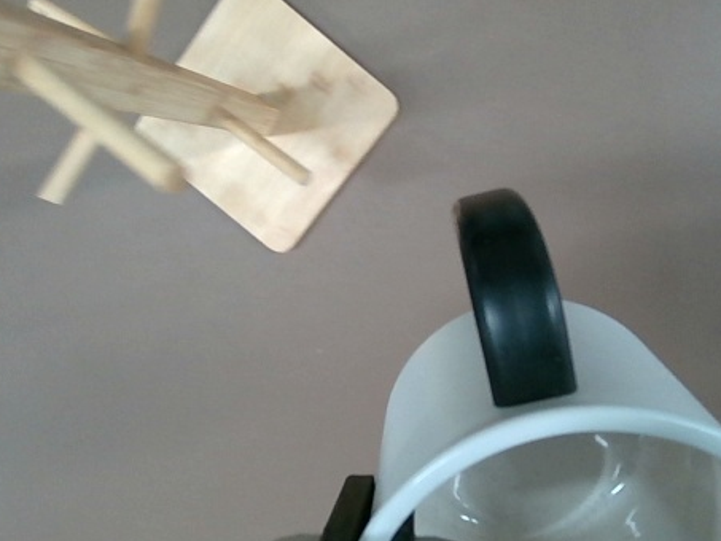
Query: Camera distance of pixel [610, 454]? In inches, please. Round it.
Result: I'd estimate 8 in.
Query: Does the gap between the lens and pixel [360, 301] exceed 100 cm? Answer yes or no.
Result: no
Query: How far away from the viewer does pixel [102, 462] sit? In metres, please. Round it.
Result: Estimated at 0.59 m.
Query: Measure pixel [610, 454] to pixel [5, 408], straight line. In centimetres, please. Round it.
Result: It's about 58 cm.
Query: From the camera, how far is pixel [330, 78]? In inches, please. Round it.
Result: 20 in or so.
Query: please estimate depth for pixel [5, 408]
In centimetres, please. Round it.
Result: 60 cm or so.
